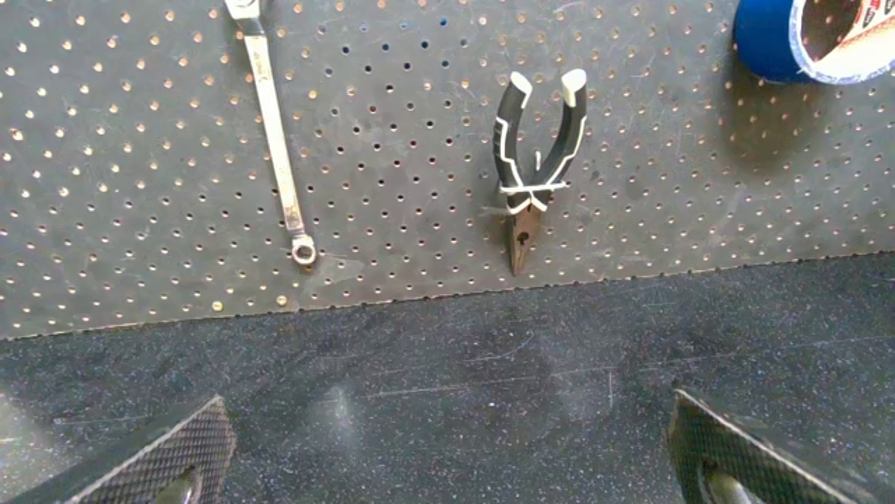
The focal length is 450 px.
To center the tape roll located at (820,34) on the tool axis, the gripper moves 0.245 metres right and 0.070 metres up.
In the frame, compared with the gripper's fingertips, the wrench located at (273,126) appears higher.
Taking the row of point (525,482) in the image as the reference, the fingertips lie above it.
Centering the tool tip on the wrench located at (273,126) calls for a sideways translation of 0.126 metres left.
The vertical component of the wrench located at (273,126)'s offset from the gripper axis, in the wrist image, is 0.014 metres up.
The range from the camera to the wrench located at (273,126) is 0.304 metres.
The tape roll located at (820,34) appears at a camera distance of 0.310 metres.
